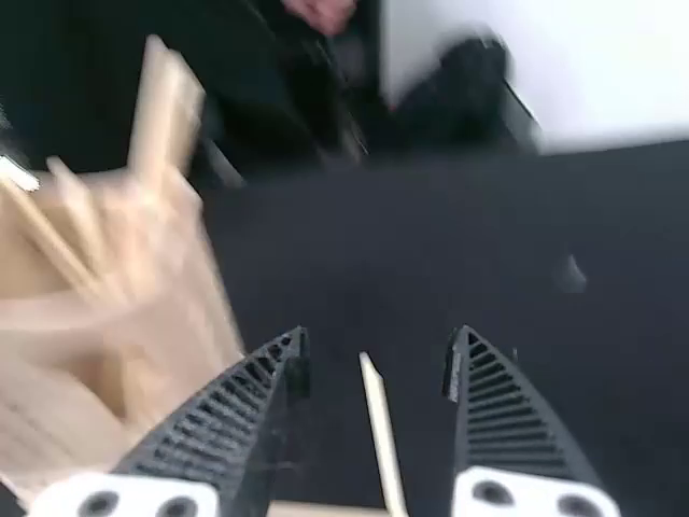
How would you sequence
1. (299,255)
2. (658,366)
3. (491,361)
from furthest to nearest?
(299,255) > (658,366) > (491,361)

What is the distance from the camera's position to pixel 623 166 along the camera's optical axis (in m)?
0.369

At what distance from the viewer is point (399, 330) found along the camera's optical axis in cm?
31.1

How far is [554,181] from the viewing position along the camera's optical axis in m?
0.371

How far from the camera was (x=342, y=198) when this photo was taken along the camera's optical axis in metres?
0.394

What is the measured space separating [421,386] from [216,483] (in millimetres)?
219

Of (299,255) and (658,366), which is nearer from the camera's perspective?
(658,366)

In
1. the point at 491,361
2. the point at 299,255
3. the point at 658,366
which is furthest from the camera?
the point at 299,255

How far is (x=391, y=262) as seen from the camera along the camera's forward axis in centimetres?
34.6

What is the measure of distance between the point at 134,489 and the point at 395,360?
233 millimetres

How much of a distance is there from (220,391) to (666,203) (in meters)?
0.353

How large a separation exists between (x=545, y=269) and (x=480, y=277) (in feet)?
0.137

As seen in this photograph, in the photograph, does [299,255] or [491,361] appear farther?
[299,255]

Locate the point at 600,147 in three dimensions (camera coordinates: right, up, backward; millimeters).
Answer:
(206, 82, -386)

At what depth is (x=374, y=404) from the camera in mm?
282

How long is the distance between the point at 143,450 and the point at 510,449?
0.211 feet

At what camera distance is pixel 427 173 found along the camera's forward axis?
1.306ft

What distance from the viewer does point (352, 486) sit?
0.256m

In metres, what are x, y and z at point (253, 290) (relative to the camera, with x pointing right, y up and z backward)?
(-0.060, -0.028, -0.348)

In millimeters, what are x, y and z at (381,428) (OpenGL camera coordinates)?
(24, -98, -272)

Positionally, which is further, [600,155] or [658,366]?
[600,155]

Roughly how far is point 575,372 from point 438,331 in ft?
0.258

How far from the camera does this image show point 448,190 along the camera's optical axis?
15.06 inches
